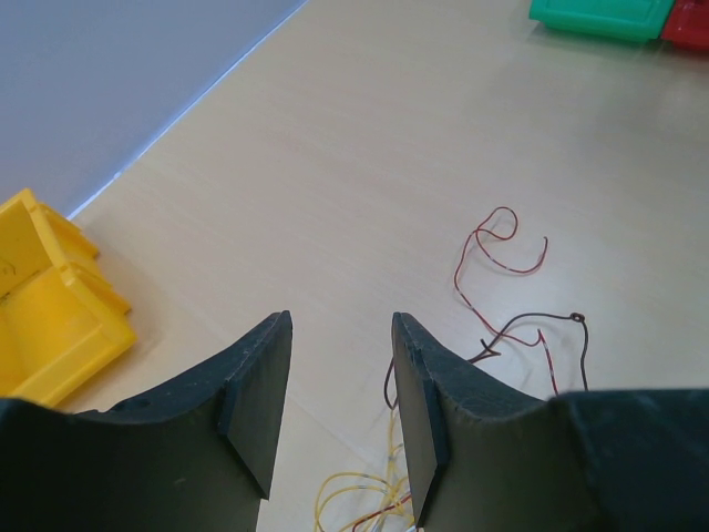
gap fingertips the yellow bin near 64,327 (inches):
14.6
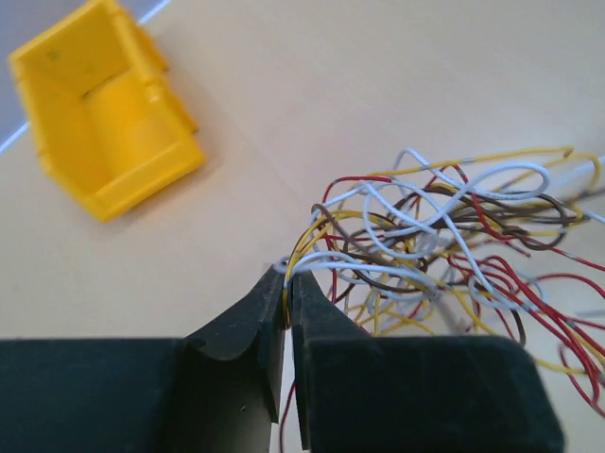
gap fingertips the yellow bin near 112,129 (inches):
13.7
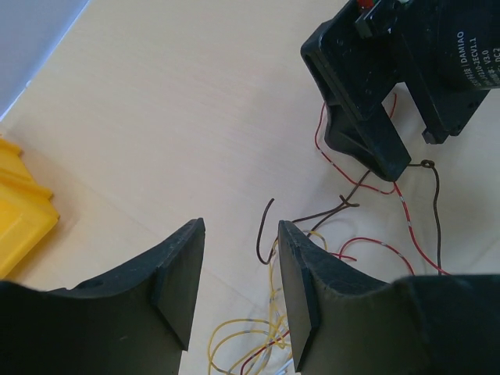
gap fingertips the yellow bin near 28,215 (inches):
9.7
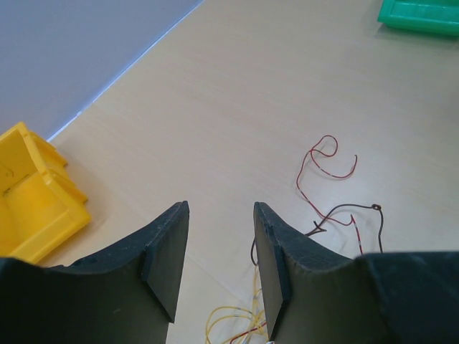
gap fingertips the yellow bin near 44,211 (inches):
14.7
